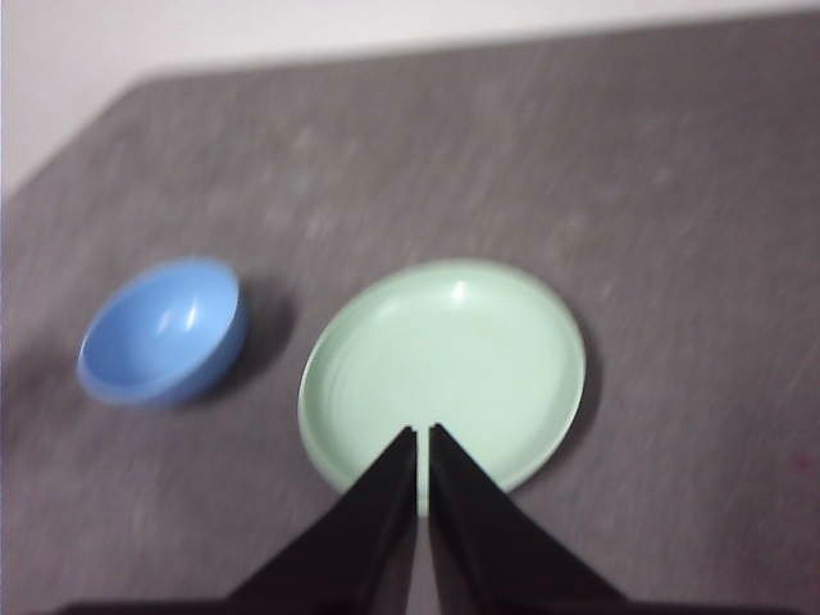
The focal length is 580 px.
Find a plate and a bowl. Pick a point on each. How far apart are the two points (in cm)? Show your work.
Plate: pixel (442, 372), depth ≈ 42.4 cm
Bowl: pixel (164, 331), depth ≈ 51.1 cm
Difference across the image ≈ 24.3 cm
Depth difference = 51.1 - 42.4 = 8.7 cm
Straight-line distance = √(difference across the image² + depth difference²) = √(24.3² + 8.7²) = 25.8 cm
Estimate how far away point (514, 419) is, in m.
0.385
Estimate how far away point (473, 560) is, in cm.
7.4
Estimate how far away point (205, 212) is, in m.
0.645
